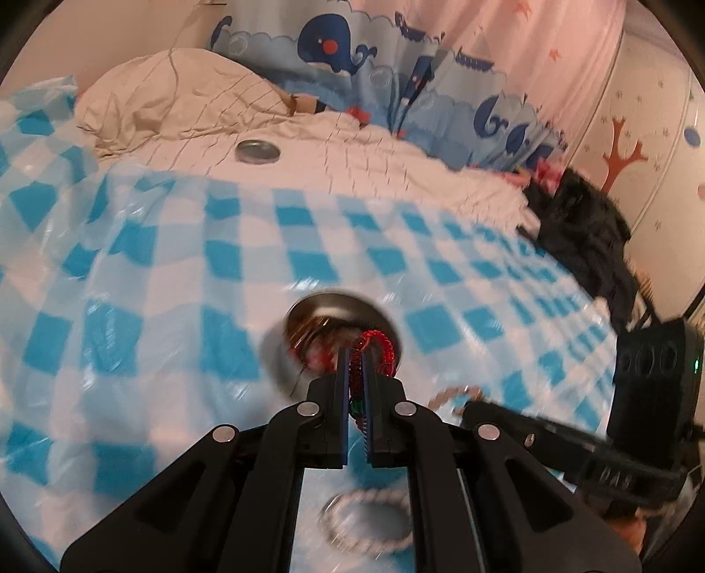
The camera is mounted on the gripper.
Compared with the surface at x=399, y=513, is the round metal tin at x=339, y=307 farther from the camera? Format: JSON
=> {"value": true}
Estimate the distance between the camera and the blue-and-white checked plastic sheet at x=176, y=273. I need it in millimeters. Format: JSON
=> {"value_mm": 204}
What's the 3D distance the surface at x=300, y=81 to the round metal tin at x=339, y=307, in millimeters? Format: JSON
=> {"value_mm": 898}
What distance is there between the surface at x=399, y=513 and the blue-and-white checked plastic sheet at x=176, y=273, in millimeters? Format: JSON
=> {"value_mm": 271}
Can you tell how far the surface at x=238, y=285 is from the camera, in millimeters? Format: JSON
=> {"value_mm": 254}
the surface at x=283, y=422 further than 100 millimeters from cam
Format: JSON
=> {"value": false}
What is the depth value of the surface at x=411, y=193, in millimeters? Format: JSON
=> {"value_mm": 656}
